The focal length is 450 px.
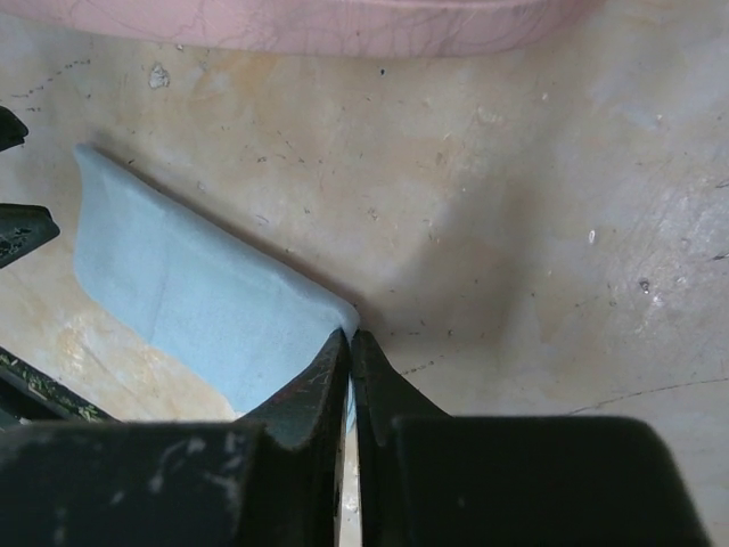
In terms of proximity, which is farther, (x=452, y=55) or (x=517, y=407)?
(x=517, y=407)

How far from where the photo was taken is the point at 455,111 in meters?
0.120

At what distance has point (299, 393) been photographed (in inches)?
3.56

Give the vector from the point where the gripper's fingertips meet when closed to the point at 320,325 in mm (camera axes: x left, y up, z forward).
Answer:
(11, 4, 3)

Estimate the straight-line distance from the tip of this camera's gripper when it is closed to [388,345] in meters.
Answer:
0.012

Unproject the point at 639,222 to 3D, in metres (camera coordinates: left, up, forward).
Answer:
(-0.069, 0.014, 0.111)

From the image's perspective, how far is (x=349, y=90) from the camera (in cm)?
12.9

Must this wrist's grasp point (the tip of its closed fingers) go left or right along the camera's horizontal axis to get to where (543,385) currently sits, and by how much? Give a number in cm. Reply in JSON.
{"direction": "right", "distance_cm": 5.7}

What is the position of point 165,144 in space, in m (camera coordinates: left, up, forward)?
(0.071, 0.048, 0.159)

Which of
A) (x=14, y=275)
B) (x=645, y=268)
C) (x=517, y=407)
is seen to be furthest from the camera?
(x=14, y=275)

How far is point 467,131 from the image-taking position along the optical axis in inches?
4.73

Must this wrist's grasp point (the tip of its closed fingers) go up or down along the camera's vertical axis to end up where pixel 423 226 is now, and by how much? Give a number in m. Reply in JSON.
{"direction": "up", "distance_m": 0.035}

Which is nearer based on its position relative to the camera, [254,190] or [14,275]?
[254,190]

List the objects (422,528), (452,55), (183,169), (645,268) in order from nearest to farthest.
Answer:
(422,528) → (452,55) → (645,268) → (183,169)

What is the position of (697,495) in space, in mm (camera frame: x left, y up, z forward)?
(-95, -62, 126)

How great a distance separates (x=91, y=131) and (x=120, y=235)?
1.60 inches

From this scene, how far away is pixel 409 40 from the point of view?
7.2cm

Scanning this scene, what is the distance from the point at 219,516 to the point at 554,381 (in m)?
0.122

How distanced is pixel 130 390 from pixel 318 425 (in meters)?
0.175

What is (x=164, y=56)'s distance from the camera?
0.487 feet

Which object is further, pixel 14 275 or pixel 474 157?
pixel 14 275

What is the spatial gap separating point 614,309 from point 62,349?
24.3cm

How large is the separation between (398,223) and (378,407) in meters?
0.067

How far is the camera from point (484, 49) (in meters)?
0.070

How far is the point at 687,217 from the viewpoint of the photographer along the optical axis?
0.351 ft

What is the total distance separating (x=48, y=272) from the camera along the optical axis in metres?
0.206

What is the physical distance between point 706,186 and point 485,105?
0.056m
